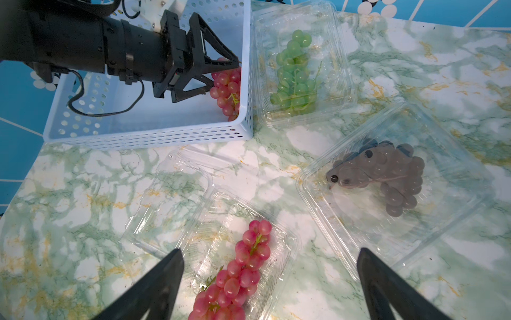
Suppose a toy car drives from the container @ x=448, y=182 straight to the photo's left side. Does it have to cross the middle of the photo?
yes
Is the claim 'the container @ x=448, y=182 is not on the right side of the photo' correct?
no
